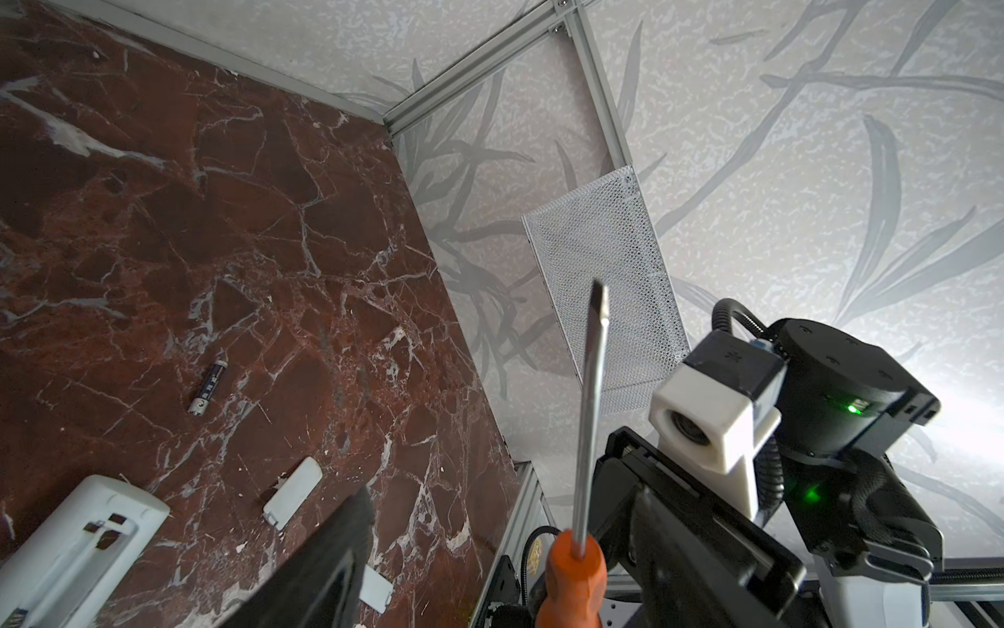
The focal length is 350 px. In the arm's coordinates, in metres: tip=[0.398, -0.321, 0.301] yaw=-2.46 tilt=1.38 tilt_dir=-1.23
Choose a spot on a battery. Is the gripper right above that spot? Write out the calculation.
Battery: pixel (200, 402)
Where the gripper would land: (70, 588)
Offset right in the picture: about 0.010 m
Offset up in the picture: about 0.111 m
Picture right, in the arm's axes = (cos(yaw), sin(yaw)) = (cos(-2.46), sin(-2.46)) = (-0.777, -0.630)
Picture up, in the arm's axes = (-sin(yaw), cos(yaw)) = (0.630, -0.777)
Move = offset right * picture right + offset up * picture up = 0.010 * (-0.777, -0.630) + 0.111 * (0.630, -0.777) = (0.062, -0.093) m
New position = tip + move = (0.398, -0.321) + (0.062, -0.093) = (0.460, -0.414) m
Distance to move = sqrt(0.062^2 + (-0.093)^2) = 0.112 m
Lined up (within 0.02 m)? 0.112 >= 0.02, so no
